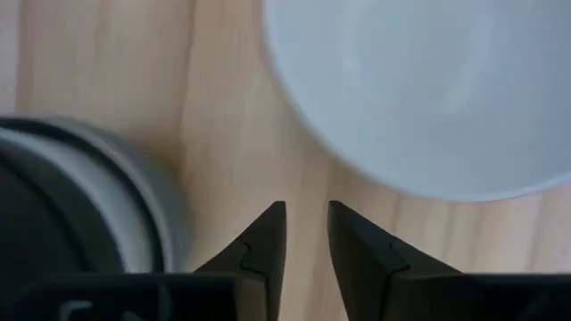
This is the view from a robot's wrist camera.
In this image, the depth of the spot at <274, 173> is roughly 0.215 m.
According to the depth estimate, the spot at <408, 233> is 0.209 m from the camera.
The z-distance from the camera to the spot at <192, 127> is 0.218 m.
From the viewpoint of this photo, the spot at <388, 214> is 0.210 m away.
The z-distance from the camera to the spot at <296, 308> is 0.222 m.
